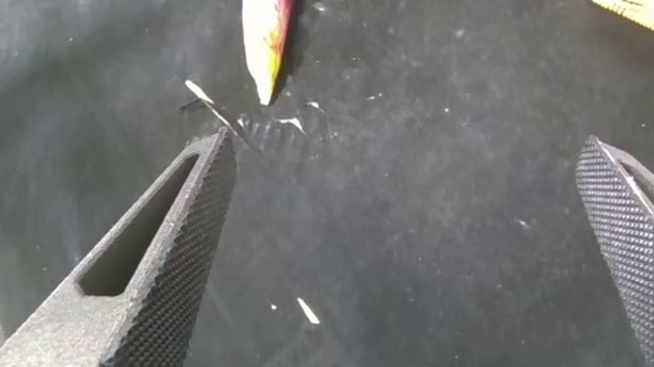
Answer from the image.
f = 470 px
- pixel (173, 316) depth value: 10 cm.
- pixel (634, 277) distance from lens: 10 cm.
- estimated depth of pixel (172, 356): 10 cm.
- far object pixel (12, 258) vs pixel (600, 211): Pixel (12, 258).
